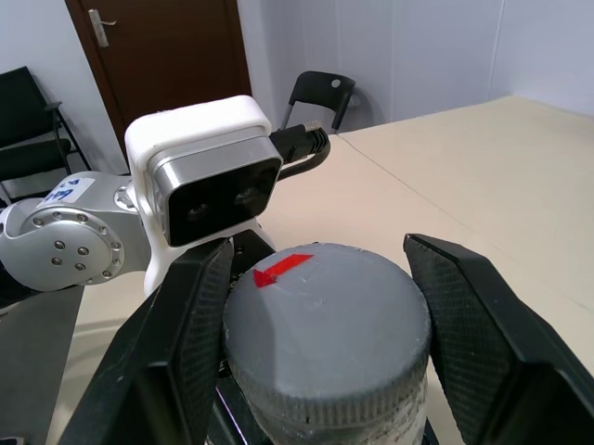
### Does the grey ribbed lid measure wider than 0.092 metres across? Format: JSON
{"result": false}

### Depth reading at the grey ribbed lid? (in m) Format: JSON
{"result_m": 0.078}

